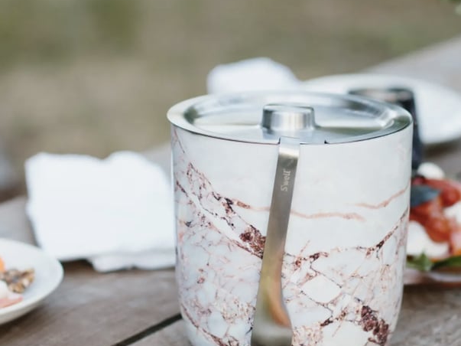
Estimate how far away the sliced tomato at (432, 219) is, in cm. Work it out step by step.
Edges: (428, 201), (443, 243)
Actual size: about 4.3 cm
Size in the image = sqrt((443 - 428)^2 + (243 - 201)^2) = 45 px
Focal length: about 1050 px
Distance from the camera = focal length * actual size / size in the image = 1050 * 4.3 / 45 = 100.3 cm
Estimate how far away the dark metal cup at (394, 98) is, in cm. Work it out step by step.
Edges: (351, 89), (416, 171)
Actual size: about 11.9 cm
Size in the image = sqrt((416 - 351)^2 + (171 - 89)^2) = 105 px
Distance from the camera = focal length * actual size / size in the image = 1050 * 11.9 / 105 = 119.0 cm
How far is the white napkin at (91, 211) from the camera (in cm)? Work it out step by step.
Edges: (26, 211), (173, 211)
Actual size: about 16.2 cm
Size in the image = 173 - 26 = 147 px
Distance from the camera = focal length * actual size / size in the image = 1050 * 16.2 / 147 = 115.7 cm
